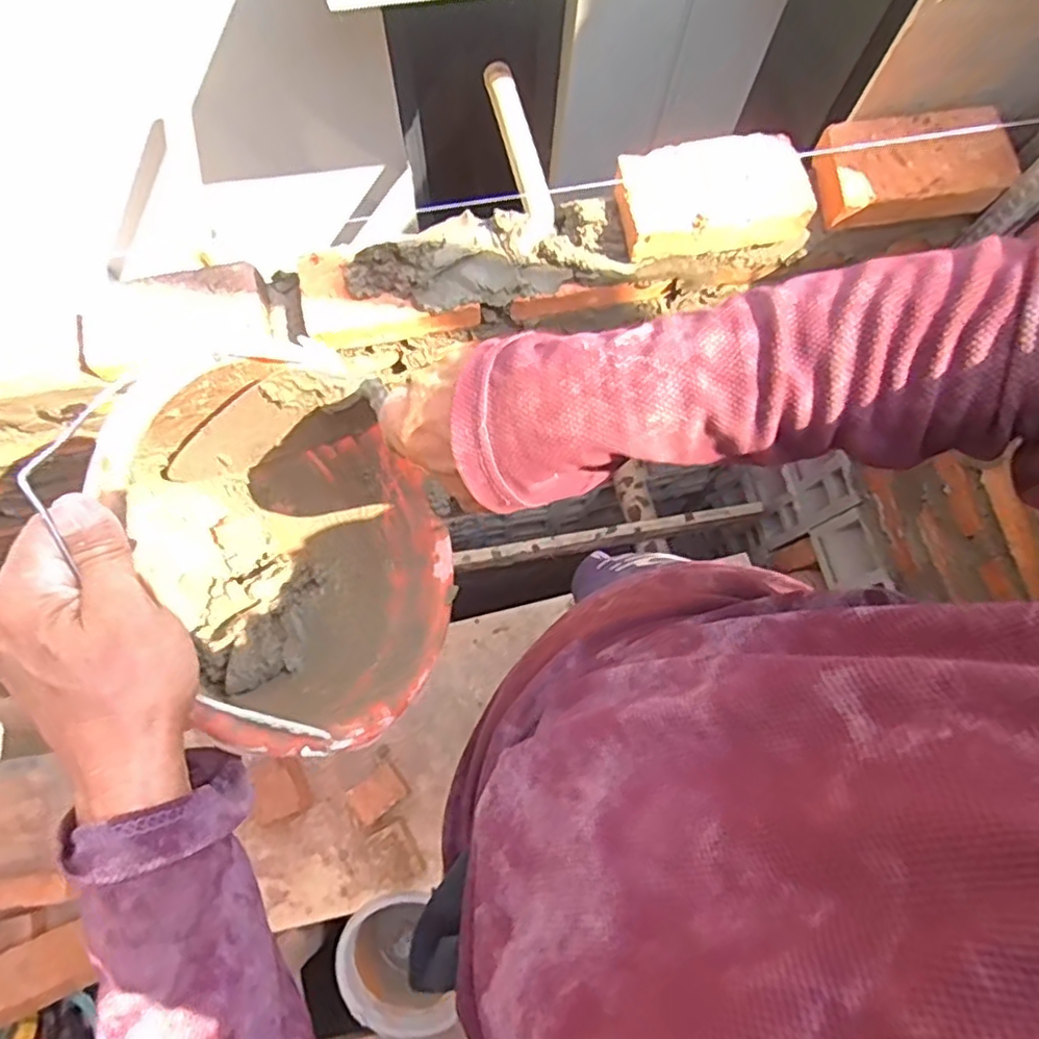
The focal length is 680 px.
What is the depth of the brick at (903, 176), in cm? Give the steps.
Edges: (813, 182), (1017, 158)
True size ≈ 21.6 cm
Size in the image = √((1017 − 813)² + (182 − 158)²) = 205 px
Depth = focal length × true size / size in the image = 680 × 21.6 / 205 = 71.6 cm
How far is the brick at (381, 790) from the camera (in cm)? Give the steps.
Edges: (353, 815), (400, 773)
True size ≈ 11.4 cm
Size in the image = √((400 − 353)² + (815 − 773)²) = 63 px
Depth = focal length × true size / size in the image = 680 × 11.4 / 63 = 123.0 cm
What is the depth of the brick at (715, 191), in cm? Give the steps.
Edges: (618, 212), (810, 182)
True size ≈ 20.2 cm
Size in the image = √((810 − 618)² + (212 − 182)²) = 194 px
Depth = focal length × true size / size in the image = 680 × 20.2 / 194 = 70.8 cm
